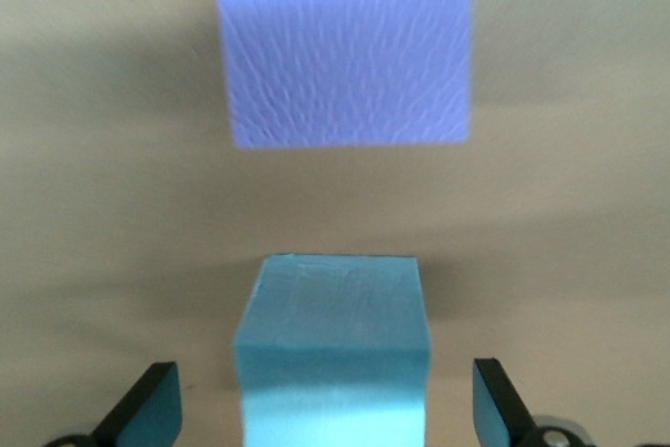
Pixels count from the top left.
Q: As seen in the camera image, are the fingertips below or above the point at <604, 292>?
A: below
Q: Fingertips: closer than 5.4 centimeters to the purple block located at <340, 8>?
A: no
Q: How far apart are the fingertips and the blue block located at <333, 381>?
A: 1.9 centimeters
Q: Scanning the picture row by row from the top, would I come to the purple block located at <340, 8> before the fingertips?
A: yes
